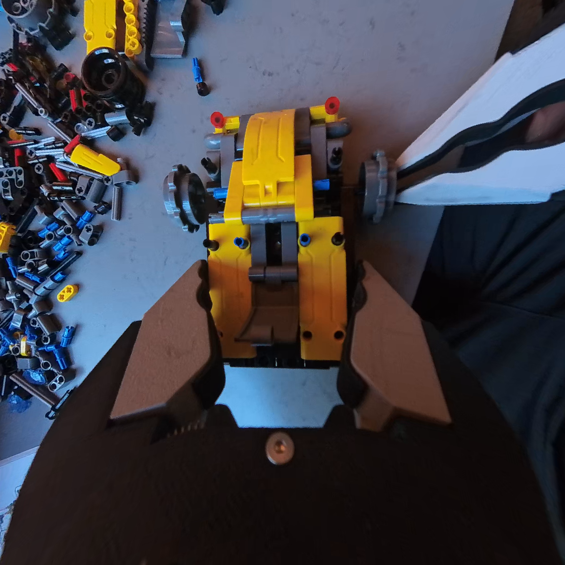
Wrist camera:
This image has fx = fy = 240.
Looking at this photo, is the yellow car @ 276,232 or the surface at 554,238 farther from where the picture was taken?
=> The surface at 554,238.
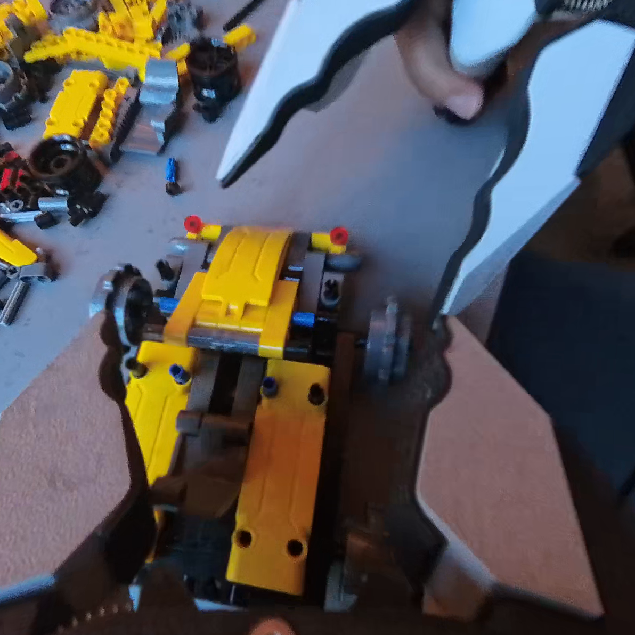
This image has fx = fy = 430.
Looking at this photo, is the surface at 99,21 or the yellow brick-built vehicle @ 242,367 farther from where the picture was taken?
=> The surface at 99,21.
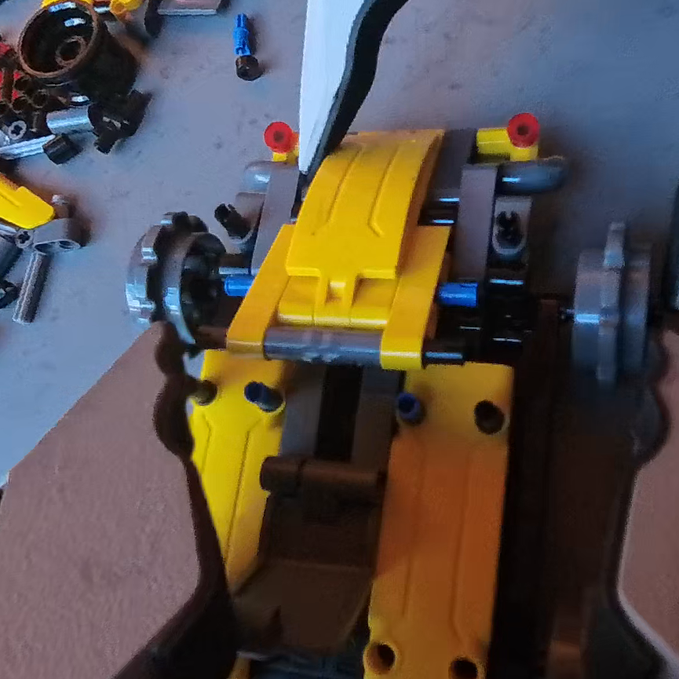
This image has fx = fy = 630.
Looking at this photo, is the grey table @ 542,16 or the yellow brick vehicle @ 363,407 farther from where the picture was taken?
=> The grey table.
